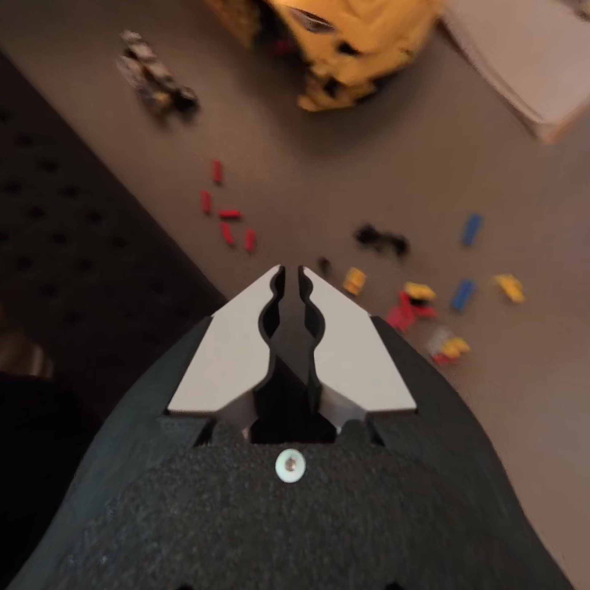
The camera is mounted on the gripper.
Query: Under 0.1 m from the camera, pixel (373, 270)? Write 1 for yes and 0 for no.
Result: 0
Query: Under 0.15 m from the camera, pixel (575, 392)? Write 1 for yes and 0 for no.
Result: 0
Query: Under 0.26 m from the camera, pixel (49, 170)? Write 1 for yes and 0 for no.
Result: 1
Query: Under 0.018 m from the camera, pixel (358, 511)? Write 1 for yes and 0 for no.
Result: 0
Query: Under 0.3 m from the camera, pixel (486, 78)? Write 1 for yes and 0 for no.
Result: 1
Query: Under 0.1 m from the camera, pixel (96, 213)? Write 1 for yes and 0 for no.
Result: 0
